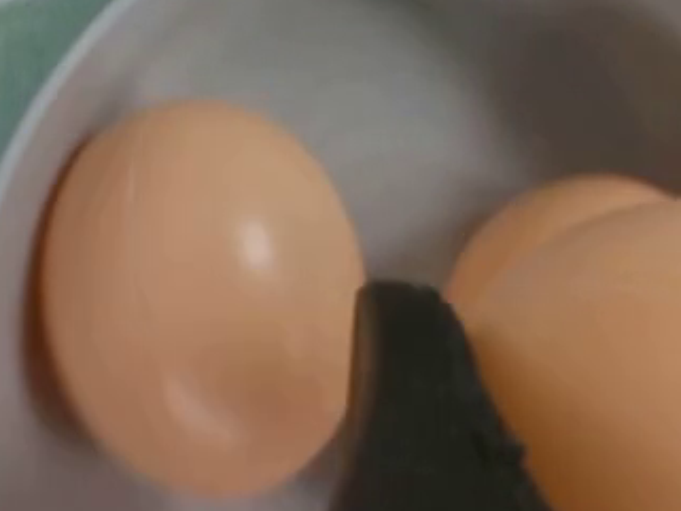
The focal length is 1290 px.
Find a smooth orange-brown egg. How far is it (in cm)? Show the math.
Location: (200, 247)
Edges: (201, 102), (201, 495)
Apparent size = 495 − 102 = 393 px
Actual size ≈ 5.1 cm
Distance = focal length × actual size ÷ apparent size = 1290 × 5.1 ÷ 393 = 16.7 cm
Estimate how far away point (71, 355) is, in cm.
16.8
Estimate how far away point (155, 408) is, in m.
0.164
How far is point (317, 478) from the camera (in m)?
0.196
